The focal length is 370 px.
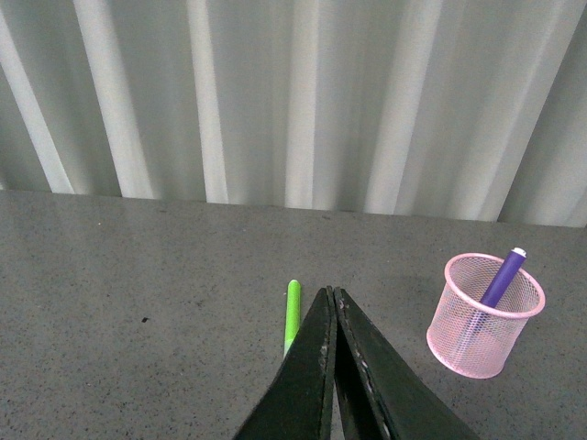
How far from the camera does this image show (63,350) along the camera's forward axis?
38.4 centimetres

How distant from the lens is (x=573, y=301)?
488mm

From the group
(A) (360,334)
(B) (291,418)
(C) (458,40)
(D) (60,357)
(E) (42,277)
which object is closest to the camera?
(B) (291,418)

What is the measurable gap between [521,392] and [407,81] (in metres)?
0.42

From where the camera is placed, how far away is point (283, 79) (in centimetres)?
56.9

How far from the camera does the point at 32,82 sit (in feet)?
1.82

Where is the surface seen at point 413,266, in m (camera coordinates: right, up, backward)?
(0.175, -0.060, -0.534)

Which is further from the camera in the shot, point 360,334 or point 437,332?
point 437,332

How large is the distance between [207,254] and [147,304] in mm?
119

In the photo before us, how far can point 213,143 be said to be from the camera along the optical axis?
1.972 feet

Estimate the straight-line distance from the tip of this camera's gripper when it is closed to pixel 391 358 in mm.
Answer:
32

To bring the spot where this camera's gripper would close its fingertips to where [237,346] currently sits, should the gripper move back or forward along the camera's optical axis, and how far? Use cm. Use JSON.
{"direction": "forward", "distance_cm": 29.6}

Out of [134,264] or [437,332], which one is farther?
[134,264]

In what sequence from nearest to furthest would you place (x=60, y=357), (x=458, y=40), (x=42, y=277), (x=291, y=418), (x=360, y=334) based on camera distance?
(x=291, y=418)
(x=360, y=334)
(x=60, y=357)
(x=42, y=277)
(x=458, y=40)

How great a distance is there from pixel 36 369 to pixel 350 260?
395mm

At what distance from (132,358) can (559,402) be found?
431 millimetres

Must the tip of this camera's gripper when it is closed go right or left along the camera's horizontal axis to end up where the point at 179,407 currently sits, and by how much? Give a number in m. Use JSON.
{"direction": "left", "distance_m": 0.114}

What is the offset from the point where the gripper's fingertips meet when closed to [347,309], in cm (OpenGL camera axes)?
(0.4, 0.1, 1.4)

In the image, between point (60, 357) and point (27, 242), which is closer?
point (60, 357)

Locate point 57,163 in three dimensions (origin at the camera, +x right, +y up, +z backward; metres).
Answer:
(-0.414, 0.108, -0.636)

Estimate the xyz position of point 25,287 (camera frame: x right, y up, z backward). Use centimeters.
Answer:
(-34.2, -7.9, -46.2)

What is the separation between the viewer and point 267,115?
0.61 meters

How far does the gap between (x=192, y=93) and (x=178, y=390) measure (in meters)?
0.45

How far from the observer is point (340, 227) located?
0.61 metres

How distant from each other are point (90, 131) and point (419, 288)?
609mm

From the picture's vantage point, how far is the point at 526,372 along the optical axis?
0.39m

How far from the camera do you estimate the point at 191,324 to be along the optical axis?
0.42 metres
